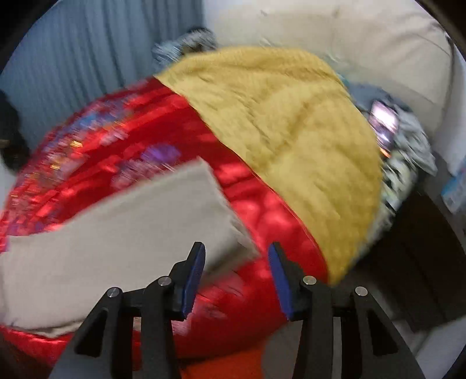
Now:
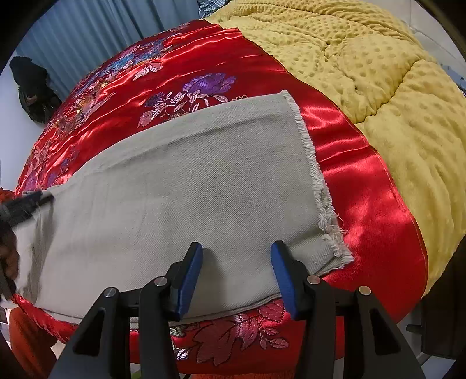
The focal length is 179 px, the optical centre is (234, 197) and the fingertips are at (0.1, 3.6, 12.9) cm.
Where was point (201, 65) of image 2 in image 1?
[155, 135]
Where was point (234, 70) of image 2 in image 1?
[178, 140]
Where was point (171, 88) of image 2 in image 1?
[132, 155]
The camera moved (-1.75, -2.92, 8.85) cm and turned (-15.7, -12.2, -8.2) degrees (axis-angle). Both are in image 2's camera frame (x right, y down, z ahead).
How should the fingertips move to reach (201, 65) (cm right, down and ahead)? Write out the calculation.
Match in image 1: (155, 135)
Lens distortion: too large to triangulate
Estimated depth ≈ 22.1 cm
Right of the camera ≈ -5.2 cm
Down from the camera ≈ -20.9 cm
From the fingertips = (right, down, depth) − fingertips = (-5.2, -20.9, 22.1) − (0.1, 3.6, 12.9) = (-5.3, -24.5, 9.2) cm
Between the fingers? no
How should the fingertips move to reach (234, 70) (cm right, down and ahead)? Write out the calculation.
Match in image 1: (178, 140)
Lens distortion: too large to triangulate
Estimated depth ≈ 19.1 cm
Right of the camera ≈ 0.0 cm
Down from the camera ≈ -16.8 cm
From the fingertips = (right, down, depth) − fingertips = (0.0, -16.8, 19.1) − (0.1, 3.6, 12.9) = (-0.1, -20.4, 6.2) cm
Between the fingers? no
